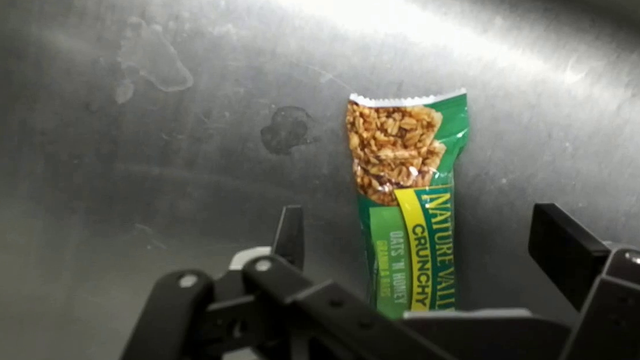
Input: is the spot at (337, 348) nearer to camera compared to the green packet located at (408, 201)
Output: Yes
Input: Looking at this photo, would you say the spot at (230, 163) is nearer to the camera than the spot at (420, 187)?
Output: No
Input: does the spot at (425, 205) exceed 7 cm in distance from the camera
Output: Yes
